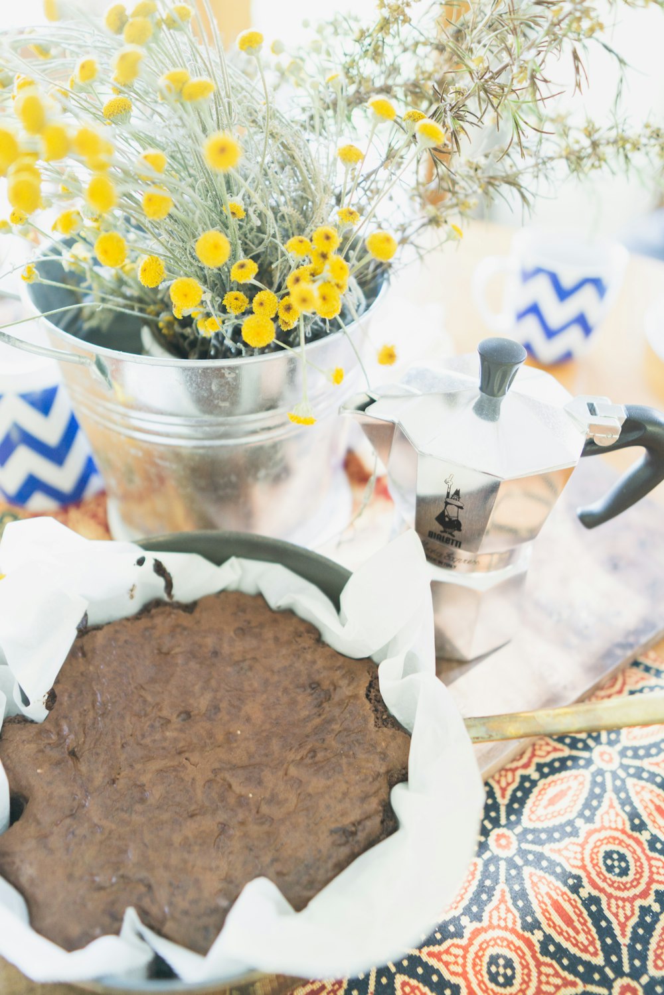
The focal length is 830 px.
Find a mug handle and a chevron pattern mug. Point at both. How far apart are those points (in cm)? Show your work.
Mug handle: pixel (480, 288), depth ≈ 67.2 cm
Chevron pattern mug: pixel (552, 292), depth ≈ 62.0 cm
Difference across the image ≈ 4.7 cm
Depth difference = 67.2 - 62.0 = 5.2 cm
Distance = √(difference across the image² + depth difference²) = √(4.7² + 5.2²) = 7.0 cm
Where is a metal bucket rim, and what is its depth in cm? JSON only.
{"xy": [191, 361], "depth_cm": 39.2}
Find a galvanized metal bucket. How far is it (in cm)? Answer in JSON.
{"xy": [209, 431], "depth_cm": 42.9}
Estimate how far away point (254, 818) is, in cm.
35.7
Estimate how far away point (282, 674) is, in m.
0.403
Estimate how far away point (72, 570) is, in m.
0.403
